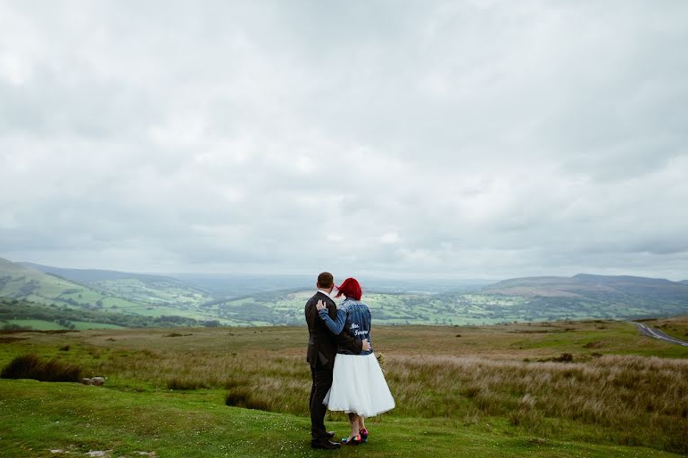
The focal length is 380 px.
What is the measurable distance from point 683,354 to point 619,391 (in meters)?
19.5

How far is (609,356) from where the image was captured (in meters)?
26.3

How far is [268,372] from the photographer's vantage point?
2051 cm

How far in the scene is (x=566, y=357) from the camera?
28997mm

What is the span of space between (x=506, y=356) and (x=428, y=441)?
3030 cm

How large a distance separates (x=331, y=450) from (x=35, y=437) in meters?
6.53

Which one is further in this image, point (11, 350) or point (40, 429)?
point (11, 350)

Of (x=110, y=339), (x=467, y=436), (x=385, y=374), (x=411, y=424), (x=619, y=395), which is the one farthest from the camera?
(x=110, y=339)

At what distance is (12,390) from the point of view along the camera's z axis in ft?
38.5

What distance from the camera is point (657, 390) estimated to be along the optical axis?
51.7ft

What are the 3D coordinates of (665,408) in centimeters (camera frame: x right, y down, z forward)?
(1111, 629, 1339)

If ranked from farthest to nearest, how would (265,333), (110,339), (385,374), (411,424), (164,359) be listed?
(265,333), (110,339), (164,359), (385,374), (411,424)

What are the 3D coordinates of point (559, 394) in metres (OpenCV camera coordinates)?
(8.89, 6.90, 15.81)

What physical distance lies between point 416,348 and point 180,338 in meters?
41.5

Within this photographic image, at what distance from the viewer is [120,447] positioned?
7.60 m

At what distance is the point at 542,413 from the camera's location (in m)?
13.5

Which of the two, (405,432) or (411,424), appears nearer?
(405,432)

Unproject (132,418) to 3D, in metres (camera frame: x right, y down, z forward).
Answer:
(-5.40, 4.86, 9.40)

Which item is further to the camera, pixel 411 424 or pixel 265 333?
pixel 265 333

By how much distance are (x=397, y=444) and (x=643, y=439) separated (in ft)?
26.2

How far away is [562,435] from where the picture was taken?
11625 millimetres

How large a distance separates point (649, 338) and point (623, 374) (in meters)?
29.6

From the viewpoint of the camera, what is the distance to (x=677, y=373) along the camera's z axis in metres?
18.2
